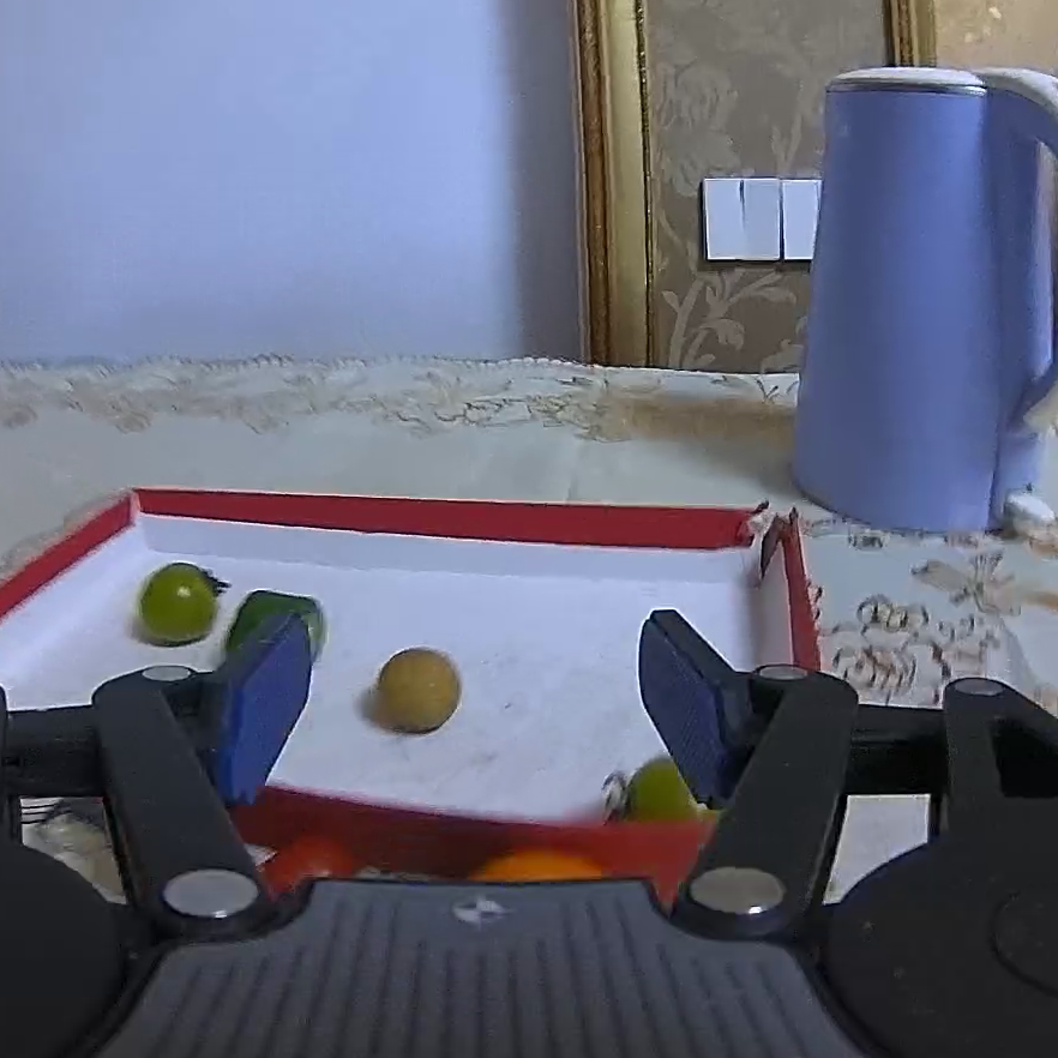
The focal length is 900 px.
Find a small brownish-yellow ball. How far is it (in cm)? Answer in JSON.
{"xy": [418, 690], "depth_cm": 29.3}
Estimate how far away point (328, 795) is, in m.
0.22
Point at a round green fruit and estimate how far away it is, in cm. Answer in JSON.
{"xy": [178, 602], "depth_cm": 34.7}
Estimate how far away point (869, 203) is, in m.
0.40
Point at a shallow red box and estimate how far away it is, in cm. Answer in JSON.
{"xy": [355, 510], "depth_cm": 41.6}
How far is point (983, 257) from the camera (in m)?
0.38
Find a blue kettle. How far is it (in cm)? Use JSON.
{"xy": [931, 300], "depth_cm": 39.1}
